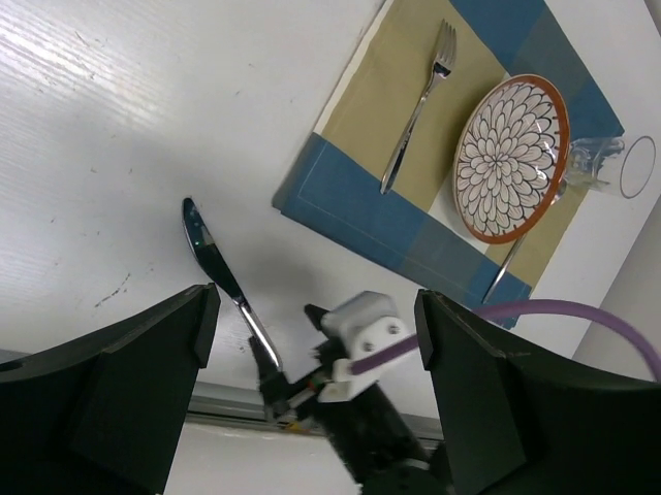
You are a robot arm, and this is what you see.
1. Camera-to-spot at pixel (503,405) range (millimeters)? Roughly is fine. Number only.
79
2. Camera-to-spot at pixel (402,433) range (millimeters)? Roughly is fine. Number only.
287
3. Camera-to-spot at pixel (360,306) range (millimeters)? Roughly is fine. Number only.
247
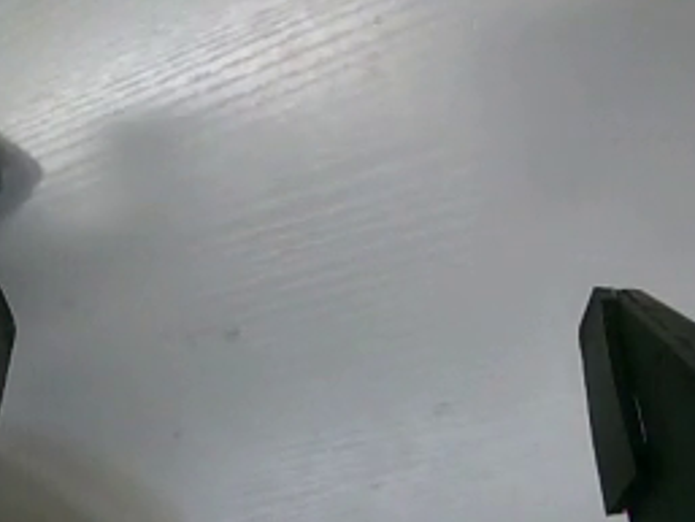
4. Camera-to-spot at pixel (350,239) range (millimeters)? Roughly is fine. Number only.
356
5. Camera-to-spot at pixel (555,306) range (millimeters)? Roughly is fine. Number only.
347
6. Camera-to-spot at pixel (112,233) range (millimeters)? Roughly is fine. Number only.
376
